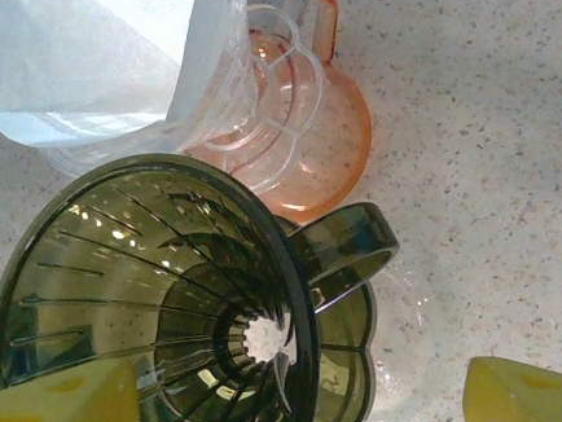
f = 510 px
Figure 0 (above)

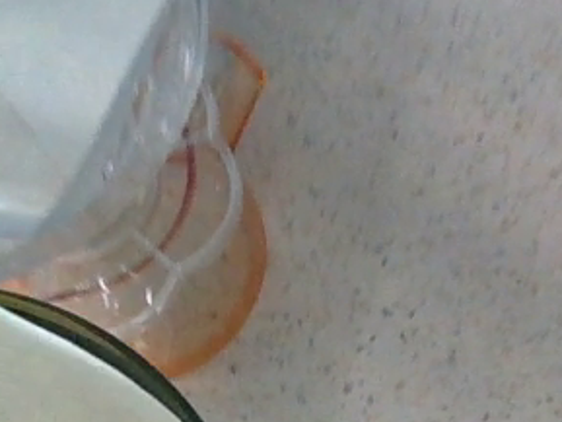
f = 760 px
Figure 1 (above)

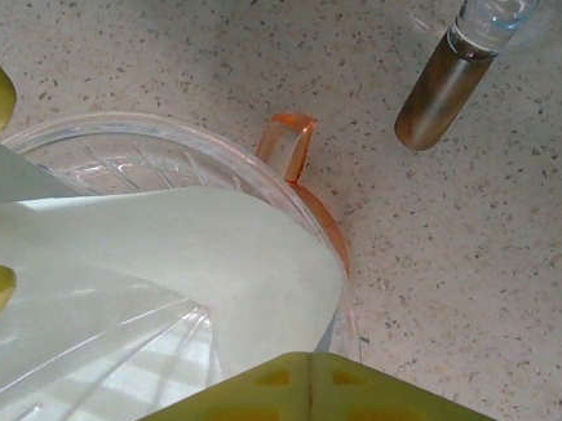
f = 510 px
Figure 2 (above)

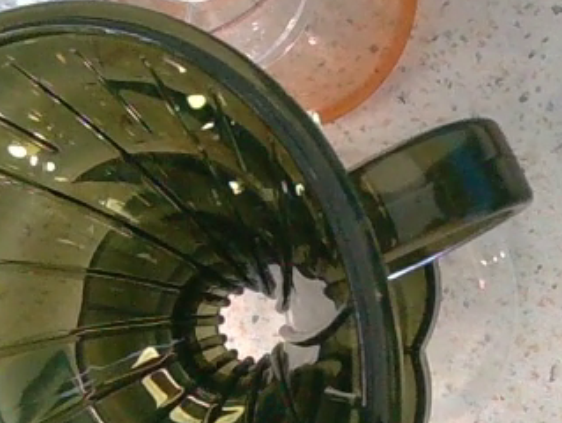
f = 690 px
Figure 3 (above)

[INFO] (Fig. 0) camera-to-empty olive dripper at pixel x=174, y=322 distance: 17.8 cm
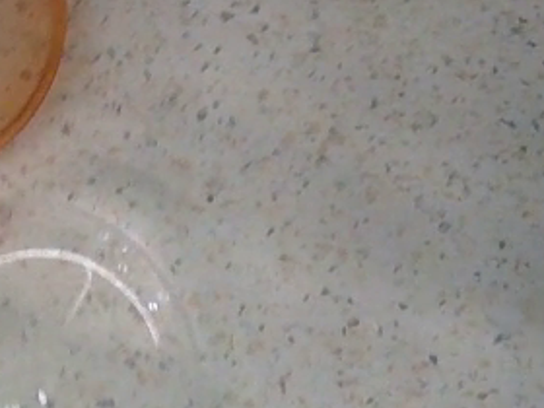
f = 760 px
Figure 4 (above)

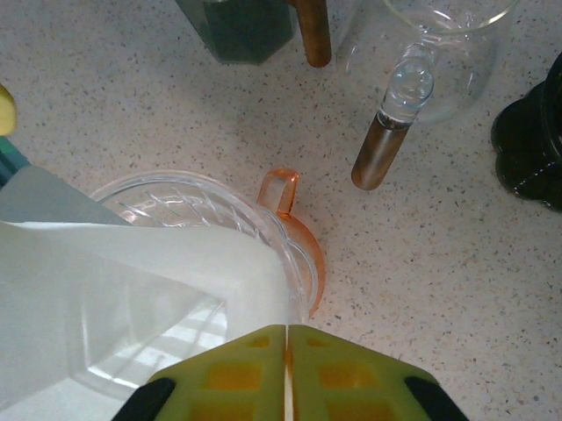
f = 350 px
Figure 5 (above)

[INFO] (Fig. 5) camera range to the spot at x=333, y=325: 27.0 cm
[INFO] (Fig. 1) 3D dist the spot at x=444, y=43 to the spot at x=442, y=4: 2.0 cm
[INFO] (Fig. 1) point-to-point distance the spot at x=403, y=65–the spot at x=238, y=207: 14.8 cm
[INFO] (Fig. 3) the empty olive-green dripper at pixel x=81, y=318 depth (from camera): 15.2 cm
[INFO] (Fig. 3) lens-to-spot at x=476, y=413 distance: 25.3 cm
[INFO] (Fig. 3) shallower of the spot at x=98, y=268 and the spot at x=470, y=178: the spot at x=470, y=178
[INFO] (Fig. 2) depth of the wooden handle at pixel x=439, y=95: 19.2 cm
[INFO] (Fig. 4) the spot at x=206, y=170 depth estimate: 24.5 cm
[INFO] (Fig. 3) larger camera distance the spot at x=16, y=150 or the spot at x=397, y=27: the spot at x=397, y=27
